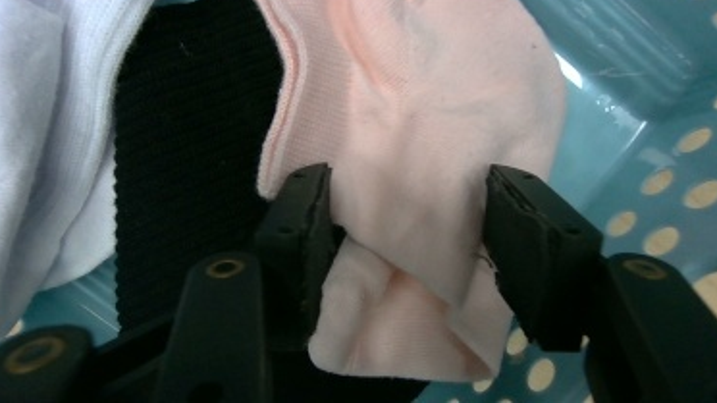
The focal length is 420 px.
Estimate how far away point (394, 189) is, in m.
0.11
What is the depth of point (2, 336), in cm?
11.2
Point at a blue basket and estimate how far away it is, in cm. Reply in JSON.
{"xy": [654, 10], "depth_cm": 12.2}
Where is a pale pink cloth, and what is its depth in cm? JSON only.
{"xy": [421, 99], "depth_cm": 10.0}
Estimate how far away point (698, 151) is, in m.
0.11
